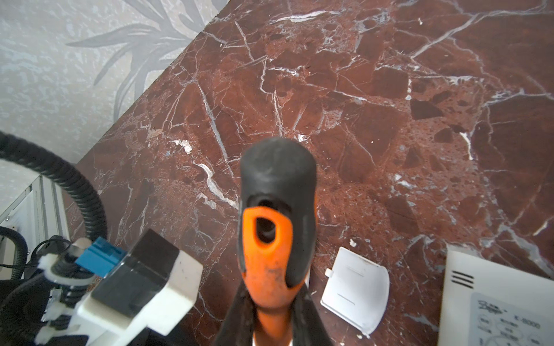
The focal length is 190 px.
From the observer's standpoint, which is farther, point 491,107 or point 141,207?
point 141,207

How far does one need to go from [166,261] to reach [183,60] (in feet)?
1.393

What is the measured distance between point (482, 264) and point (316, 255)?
11.5cm

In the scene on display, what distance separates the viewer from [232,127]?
0.288 metres

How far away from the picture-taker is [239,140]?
0.273 m

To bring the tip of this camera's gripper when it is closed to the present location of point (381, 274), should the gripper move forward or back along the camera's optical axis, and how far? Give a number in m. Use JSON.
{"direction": "forward", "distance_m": 0.065}

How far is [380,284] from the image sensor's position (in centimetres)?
15.7

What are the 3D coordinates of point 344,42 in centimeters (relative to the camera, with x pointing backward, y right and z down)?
(-27.5, 10.6, -17.4)

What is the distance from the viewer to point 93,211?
0.110m

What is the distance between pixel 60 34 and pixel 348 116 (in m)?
0.534

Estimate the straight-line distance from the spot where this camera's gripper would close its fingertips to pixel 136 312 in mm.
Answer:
74

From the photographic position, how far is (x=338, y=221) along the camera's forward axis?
189 mm

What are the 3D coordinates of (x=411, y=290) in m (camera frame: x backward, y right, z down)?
(-0.152, 0.110, 0.085)

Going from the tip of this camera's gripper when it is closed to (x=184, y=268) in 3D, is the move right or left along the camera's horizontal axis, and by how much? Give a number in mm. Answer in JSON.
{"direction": "left", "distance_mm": 52}

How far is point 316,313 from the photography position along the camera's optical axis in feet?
0.223

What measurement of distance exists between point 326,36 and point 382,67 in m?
0.104

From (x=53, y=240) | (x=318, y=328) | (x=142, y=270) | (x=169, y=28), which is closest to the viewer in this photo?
(x=318, y=328)

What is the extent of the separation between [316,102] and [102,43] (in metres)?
0.468

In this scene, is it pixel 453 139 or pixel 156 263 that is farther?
pixel 453 139

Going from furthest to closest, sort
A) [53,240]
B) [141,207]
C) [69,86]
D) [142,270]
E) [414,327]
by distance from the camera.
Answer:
1. [69,86]
2. [53,240]
3. [141,207]
4. [414,327]
5. [142,270]

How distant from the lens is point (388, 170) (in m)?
0.190

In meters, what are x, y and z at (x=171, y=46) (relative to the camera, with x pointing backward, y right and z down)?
(-0.487, -0.244, -0.299)

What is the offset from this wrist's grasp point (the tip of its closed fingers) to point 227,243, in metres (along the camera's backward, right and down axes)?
(-0.126, -0.047, 0.023)

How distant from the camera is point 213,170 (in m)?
0.269

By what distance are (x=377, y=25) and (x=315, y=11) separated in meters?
0.110

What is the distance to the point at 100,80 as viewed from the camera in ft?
1.419
